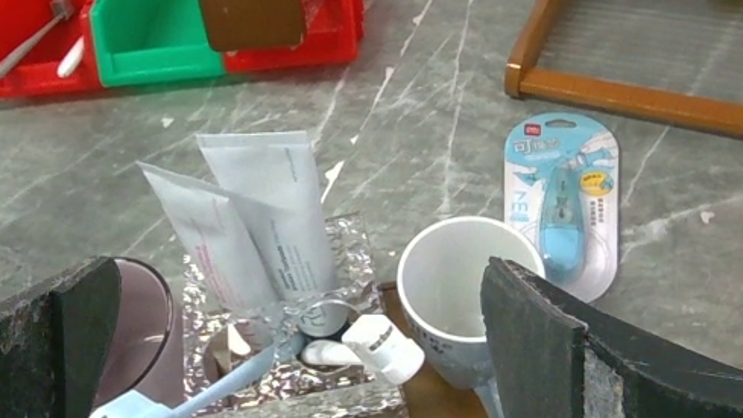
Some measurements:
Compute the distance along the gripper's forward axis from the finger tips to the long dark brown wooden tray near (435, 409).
6.5 cm
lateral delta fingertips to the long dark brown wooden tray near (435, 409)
Right 6.8 cm
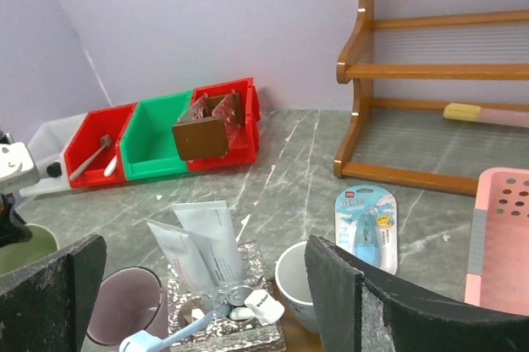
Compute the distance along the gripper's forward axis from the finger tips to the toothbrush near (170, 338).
2.7 cm
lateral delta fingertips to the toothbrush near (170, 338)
Left 3.4 cm
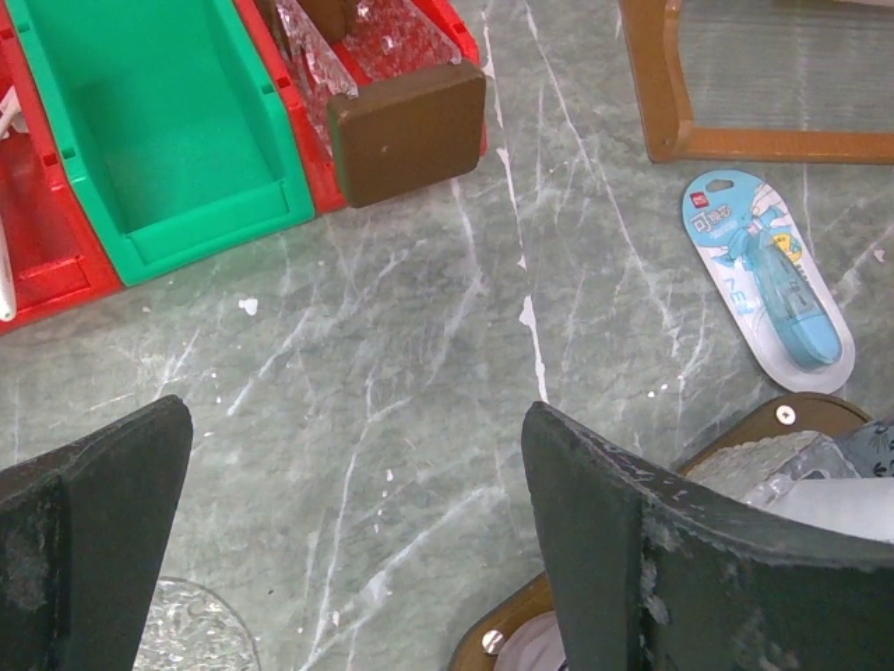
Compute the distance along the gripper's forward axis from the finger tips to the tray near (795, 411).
11.3 cm
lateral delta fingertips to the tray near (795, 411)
Right 25.3 cm
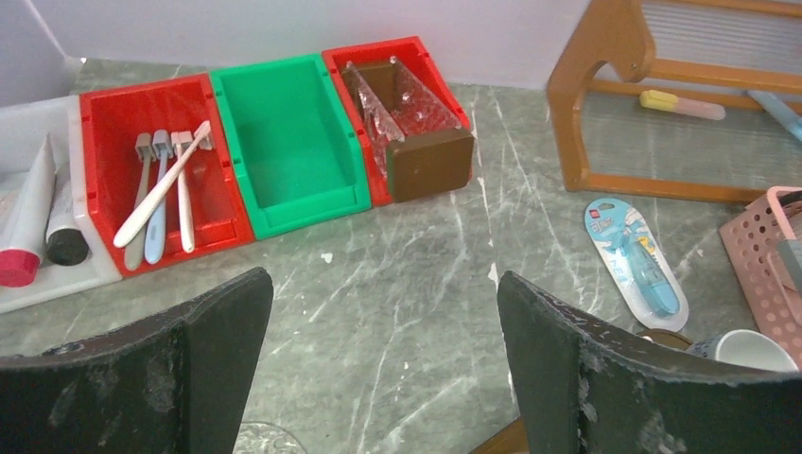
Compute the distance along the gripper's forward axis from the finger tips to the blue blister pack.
18.2 cm
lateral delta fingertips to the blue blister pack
Right 26.6 cm
